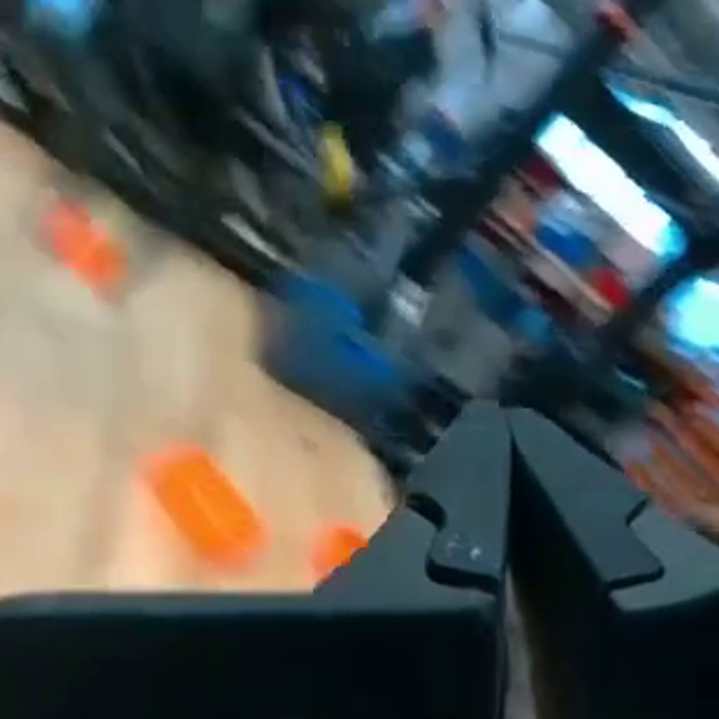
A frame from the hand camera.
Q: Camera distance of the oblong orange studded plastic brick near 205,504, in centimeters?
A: Roughly 40.3 cm.
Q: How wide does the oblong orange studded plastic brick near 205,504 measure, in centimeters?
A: Roughly 3.7 cm.
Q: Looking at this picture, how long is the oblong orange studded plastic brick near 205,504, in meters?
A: Roughly 0.075 m.
